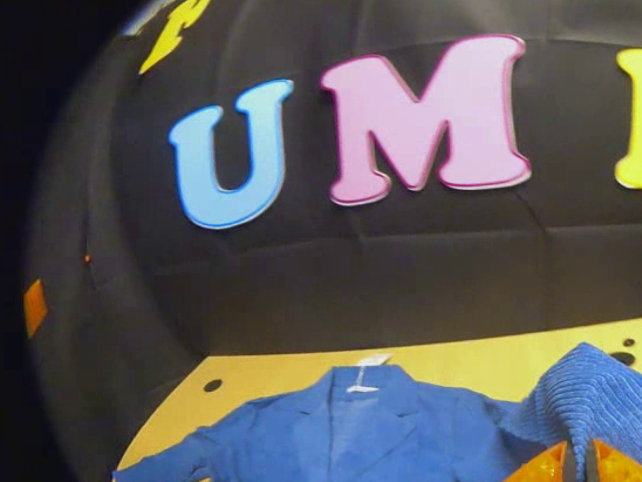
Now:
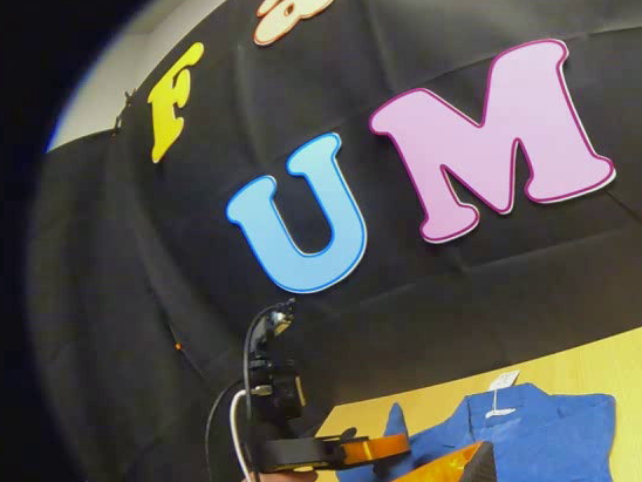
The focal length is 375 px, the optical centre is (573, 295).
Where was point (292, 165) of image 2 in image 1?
[241, 102]
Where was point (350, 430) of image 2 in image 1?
[216, 382]
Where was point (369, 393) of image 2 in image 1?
[244, 347]
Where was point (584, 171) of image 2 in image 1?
[499, 166]
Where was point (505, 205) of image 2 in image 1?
[416, 182]
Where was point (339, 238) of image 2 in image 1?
[255, 181]
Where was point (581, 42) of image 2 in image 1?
[538, 45]
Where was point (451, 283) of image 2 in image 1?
[345, 249]
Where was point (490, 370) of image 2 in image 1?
[365, 347]
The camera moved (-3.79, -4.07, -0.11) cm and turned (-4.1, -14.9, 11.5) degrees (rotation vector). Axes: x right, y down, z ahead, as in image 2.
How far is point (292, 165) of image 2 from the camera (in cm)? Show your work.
Same point in image 1: (241, 102)
Lens distortion: too large to triangulate
Depth ≈ 53.1 cm
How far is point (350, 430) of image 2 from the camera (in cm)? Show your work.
Same point in image 1: (216, 382)
Lens distortion: too large to triangulate
Depth ≈ 69.9 cm
